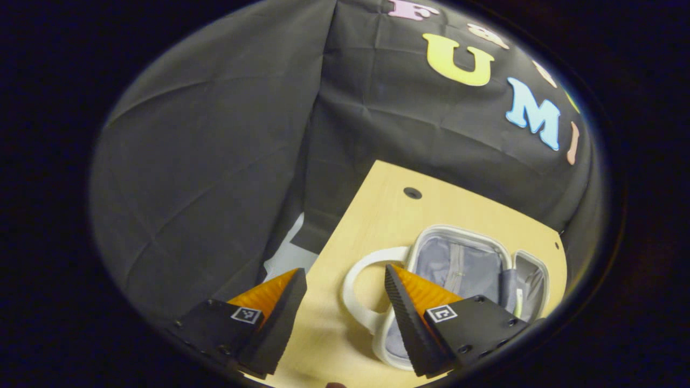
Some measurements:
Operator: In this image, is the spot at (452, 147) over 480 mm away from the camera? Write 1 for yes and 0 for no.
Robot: 1
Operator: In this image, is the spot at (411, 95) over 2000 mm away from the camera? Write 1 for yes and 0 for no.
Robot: 0
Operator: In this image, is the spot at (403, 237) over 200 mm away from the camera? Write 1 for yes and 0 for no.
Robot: 1
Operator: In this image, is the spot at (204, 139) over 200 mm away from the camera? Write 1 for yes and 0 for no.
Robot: 1
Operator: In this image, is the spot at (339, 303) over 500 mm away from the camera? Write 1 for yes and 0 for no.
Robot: 0
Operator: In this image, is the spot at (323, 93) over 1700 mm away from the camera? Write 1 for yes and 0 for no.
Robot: 0
